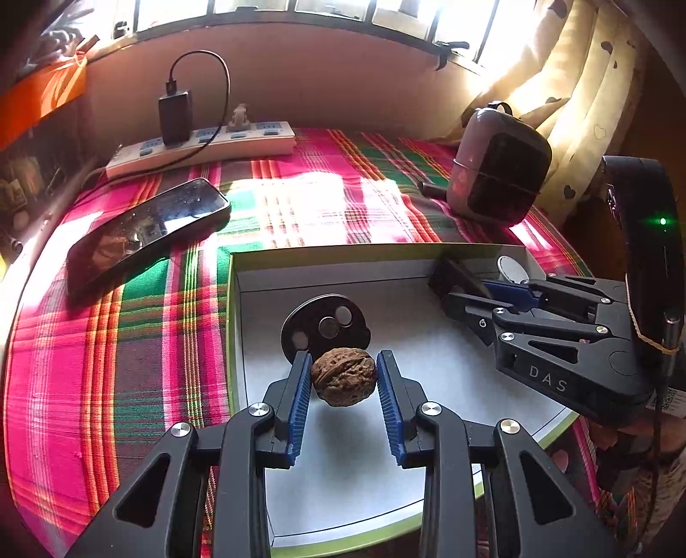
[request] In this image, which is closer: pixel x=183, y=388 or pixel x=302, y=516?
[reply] Pixel x=302, y=516.
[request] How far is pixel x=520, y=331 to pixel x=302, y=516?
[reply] Roughly 5.5 inches.
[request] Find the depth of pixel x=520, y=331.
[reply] Roughly 4.4 inches.
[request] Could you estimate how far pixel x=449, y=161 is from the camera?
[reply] Roughly 15.9 inches.
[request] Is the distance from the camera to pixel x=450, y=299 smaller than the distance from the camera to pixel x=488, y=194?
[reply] Yes.
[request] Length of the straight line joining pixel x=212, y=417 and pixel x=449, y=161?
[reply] Roughly 19.3 inches.
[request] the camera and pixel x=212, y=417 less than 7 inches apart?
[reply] Yes.
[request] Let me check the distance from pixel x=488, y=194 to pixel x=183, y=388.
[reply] Roughly 12.2 inches.
